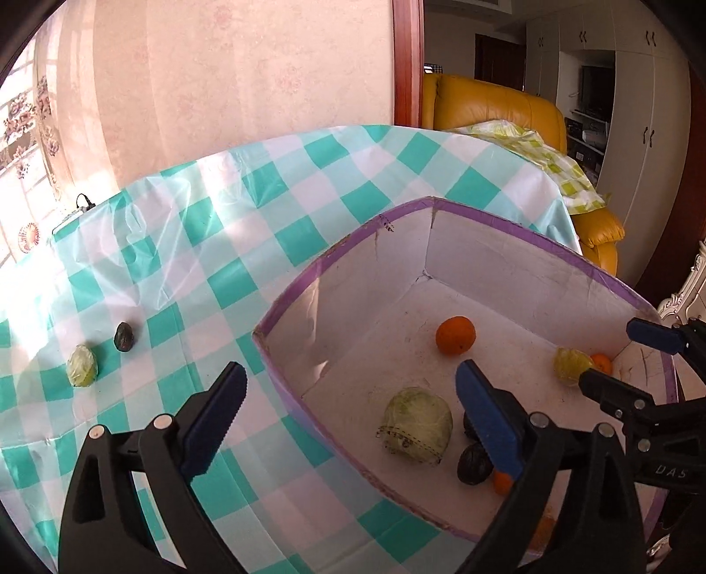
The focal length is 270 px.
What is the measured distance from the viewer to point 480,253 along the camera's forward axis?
0.281m

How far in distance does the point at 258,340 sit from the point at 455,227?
238 mm

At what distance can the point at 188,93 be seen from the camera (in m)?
0.553

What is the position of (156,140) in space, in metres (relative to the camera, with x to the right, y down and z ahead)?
(-0.665, -0.512, 0.644)

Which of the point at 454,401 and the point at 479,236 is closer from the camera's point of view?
the point at 454,401

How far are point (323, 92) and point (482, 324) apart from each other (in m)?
0.632

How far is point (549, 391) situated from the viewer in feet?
0.722

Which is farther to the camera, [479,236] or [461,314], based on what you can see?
[461,314]

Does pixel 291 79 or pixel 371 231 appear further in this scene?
pixel 291 79

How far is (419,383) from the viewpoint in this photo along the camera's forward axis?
24.4 cm

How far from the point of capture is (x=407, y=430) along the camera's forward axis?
0.171 metres

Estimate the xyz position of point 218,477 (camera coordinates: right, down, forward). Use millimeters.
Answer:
(-117, 164, 176)

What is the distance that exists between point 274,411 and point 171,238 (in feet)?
0.902

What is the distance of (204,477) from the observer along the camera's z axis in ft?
0.567

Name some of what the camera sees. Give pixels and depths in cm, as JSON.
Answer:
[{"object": "green wrapped fruit", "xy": [417, 423], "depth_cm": 17.4}, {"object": "dark fruit", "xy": [124, 337], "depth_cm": 25.7}, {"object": "yellow-green fruit", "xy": [572, 365], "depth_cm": 20.0}]

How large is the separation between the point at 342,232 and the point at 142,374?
0.333 meters

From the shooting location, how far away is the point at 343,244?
216mm

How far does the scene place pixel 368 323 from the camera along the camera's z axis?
11.39 inches
